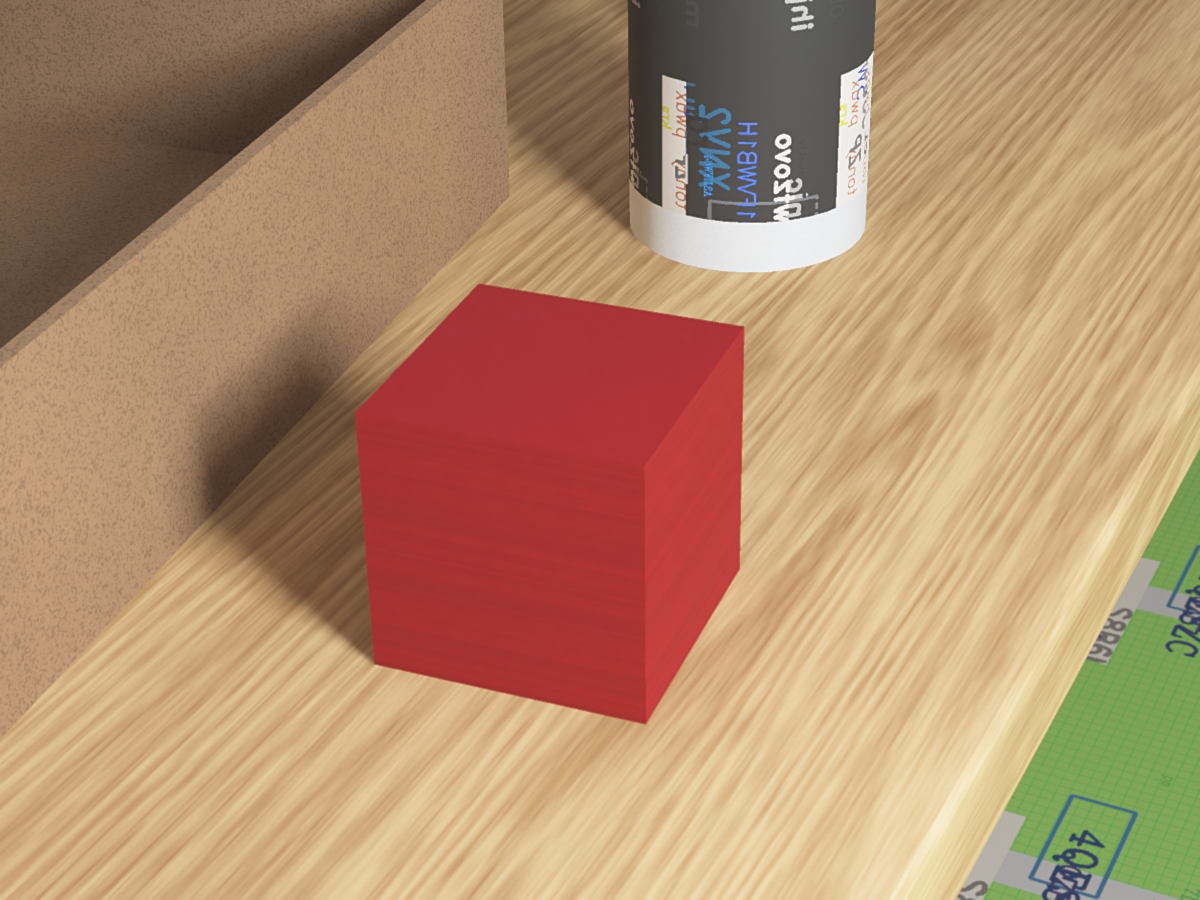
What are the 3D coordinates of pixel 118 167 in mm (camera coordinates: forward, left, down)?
(714, 146, -86)

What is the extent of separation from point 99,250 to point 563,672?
0.252 m

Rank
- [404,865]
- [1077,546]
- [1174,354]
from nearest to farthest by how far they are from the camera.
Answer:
[404,865]
[1077,546]
[1174,354]

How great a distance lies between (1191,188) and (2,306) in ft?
1.132

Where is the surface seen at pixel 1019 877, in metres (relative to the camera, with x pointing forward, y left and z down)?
(1.422, -0.254, 0.259)

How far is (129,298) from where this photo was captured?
1.621ft

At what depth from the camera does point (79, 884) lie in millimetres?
435

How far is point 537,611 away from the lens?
47.0 cm

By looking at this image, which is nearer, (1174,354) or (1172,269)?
(1174,354)

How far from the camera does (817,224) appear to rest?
0.651m

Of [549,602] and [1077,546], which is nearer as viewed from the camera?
[549,602]

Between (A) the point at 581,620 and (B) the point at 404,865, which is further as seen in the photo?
(A) the point at 581,620

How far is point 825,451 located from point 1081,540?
68 mm

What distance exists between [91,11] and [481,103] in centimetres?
13.4

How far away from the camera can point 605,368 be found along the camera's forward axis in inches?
18.79

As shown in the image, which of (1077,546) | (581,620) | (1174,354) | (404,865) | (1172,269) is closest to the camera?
(404,865)

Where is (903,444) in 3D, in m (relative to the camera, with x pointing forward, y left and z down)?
(0.570, -0.074, -0.001)

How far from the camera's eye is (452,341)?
48.8 cm

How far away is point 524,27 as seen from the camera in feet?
2.700

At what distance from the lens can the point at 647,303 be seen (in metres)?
0.637

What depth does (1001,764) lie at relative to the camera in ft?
1.579

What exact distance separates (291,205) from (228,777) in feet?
0.517

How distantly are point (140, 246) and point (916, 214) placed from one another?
267 millimetres
